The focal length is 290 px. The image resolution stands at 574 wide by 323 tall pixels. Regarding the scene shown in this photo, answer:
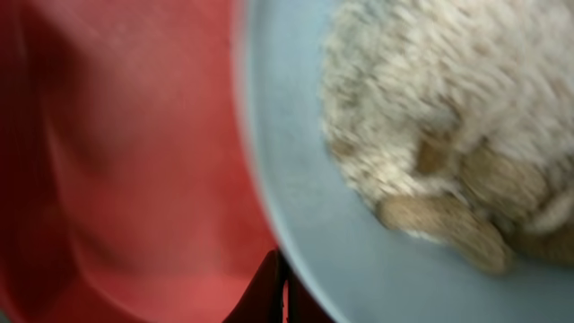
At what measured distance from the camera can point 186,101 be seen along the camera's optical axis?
0.090m

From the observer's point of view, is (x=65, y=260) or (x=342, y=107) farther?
(x=65, y=260)

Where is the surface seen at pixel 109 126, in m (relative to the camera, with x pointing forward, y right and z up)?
(0.093, -0.058, 0.012)

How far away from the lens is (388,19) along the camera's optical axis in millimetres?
74

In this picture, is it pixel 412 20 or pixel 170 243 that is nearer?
pixel 412 20

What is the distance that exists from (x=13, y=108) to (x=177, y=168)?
0.055 m

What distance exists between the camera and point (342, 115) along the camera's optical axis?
0.263ft

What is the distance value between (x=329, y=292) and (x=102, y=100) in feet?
0.288

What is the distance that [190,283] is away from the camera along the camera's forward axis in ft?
0.345

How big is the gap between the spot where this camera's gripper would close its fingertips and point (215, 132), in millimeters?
48

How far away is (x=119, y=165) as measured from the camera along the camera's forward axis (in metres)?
0.097

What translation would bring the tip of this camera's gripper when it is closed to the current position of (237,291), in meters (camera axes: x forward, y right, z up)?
(0.008, -0.017, -0.012)

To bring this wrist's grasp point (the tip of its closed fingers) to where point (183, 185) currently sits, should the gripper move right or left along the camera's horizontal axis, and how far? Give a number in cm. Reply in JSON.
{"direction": "left", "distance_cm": 3.4}

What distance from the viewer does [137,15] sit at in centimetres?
8.3

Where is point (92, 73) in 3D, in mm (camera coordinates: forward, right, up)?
(90, -61, 28)

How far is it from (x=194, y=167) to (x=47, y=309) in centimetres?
7.4

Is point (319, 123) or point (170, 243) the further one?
point (170, 243)

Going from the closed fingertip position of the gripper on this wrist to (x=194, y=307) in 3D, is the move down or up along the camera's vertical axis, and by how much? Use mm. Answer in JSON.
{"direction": "down", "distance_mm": 20}

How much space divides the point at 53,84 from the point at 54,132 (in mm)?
16

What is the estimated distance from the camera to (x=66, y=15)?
8.4 centimetres

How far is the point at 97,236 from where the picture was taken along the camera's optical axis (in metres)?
0.106

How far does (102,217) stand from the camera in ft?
0.339

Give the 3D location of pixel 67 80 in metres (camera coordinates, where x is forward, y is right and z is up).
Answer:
(0.091, -0.070, 0.026)

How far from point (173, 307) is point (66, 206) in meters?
0.053
